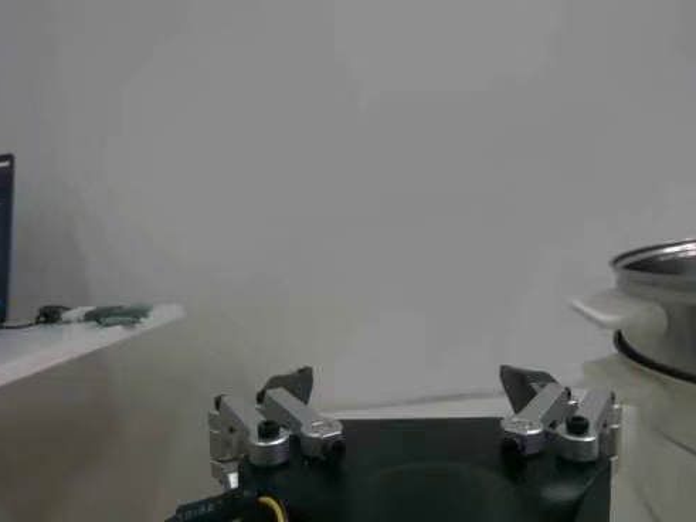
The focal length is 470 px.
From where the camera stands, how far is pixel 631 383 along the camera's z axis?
13.23 inches

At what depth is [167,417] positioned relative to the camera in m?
0.803

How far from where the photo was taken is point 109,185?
76.9 centimetres

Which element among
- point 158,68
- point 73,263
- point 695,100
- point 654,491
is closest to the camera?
point 654,491

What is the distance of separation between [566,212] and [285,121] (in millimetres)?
433

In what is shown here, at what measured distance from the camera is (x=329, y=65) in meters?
0.682

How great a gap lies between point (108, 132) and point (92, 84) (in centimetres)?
7.6

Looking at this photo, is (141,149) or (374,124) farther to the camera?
(141,149)

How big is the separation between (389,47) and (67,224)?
0.585m

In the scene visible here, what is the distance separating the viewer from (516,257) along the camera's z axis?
0.672 m

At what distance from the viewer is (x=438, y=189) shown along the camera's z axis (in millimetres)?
678

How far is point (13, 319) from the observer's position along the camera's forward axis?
82.3 centimetres

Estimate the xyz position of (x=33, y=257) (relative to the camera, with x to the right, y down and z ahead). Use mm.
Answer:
(-522, -6, 811)

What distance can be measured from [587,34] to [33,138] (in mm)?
858

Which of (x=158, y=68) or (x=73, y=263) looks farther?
(x=73, y=263)

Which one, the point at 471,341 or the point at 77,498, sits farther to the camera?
the point at 77,498

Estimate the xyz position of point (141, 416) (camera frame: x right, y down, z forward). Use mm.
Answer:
(-349, 263, 812)

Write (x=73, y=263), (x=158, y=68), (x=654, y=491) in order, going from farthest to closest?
(x=73, y=263) → (x=158, y=68) → (x=654, y=491)

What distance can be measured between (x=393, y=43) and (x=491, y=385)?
1.729 feet

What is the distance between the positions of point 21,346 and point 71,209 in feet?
1.141

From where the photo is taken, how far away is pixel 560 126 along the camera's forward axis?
0.636 m

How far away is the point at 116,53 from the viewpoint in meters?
0.740

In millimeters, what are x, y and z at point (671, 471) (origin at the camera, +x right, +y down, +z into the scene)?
(243, 158, 327)
